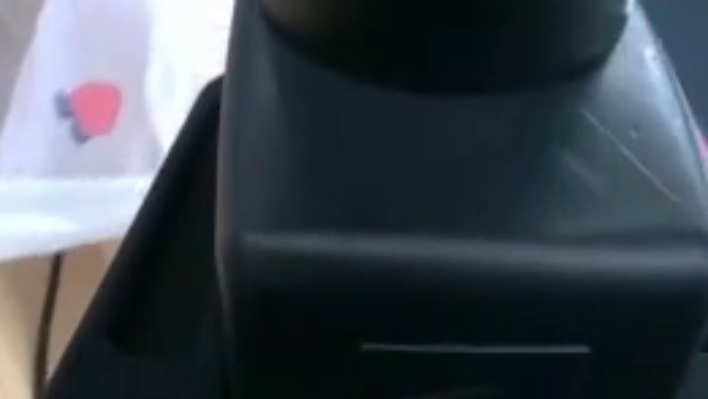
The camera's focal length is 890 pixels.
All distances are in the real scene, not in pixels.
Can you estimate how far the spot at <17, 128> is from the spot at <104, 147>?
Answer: ~42 mm.
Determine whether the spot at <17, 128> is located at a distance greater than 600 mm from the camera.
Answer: No.
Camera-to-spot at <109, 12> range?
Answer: ~360 mm.
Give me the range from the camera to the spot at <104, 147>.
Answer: ~352 mm.
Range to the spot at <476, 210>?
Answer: ~64 mm.
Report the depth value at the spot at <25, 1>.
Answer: ~432 mm.
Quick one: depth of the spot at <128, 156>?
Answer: ~336 mm.
